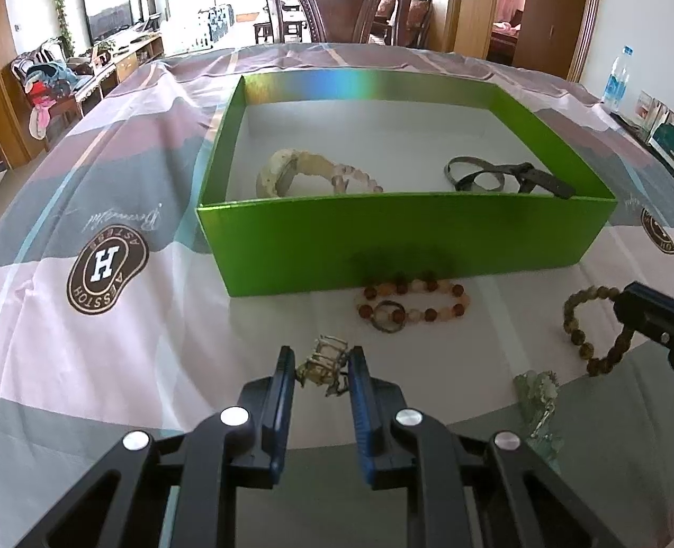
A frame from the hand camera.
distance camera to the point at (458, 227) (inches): 6.6
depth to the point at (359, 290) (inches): 7.9
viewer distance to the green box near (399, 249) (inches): 7.0
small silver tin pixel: can't see any small silver tin
